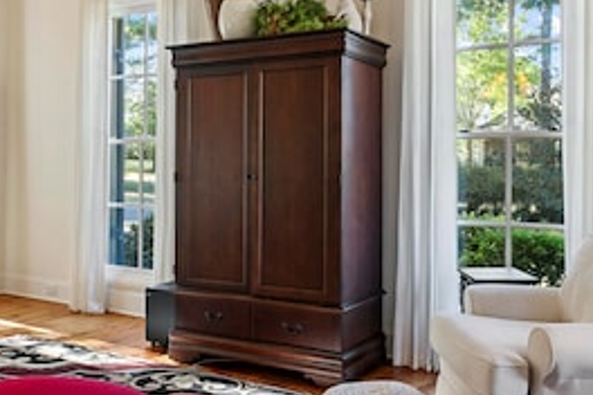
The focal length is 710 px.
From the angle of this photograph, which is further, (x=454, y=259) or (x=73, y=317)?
(x=73, y=317)

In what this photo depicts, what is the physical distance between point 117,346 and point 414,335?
5.93ft

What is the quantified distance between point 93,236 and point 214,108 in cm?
188

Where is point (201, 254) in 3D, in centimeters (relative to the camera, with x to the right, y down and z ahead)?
(-56, 33, 408)

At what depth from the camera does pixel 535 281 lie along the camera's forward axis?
3.82 meters

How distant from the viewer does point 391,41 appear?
4.21 meters

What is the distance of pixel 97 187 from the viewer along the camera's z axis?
5340 millimetres

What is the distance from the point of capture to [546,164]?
12.7 ft

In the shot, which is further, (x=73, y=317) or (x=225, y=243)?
(x=73, y=317)

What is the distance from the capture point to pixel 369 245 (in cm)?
397

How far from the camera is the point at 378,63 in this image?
4049 millimetres

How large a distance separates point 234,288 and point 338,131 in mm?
1065

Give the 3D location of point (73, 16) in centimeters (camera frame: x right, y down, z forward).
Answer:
(-181, -146, 559)

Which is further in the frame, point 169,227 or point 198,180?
point 169,227

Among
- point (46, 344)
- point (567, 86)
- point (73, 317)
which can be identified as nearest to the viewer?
point (567, 86)

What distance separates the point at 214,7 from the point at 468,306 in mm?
2336

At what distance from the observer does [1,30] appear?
5.88 meters

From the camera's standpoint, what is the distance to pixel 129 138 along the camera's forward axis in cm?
541

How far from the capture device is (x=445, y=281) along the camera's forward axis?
3930mm

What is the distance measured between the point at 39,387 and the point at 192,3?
344 centimetres

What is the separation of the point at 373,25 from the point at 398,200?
1.07 meters

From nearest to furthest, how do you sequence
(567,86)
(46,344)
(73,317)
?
1. (567,86)
2. (46,344)
3. (73,317)

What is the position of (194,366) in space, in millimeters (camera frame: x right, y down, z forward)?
(-581, 950, 3951)
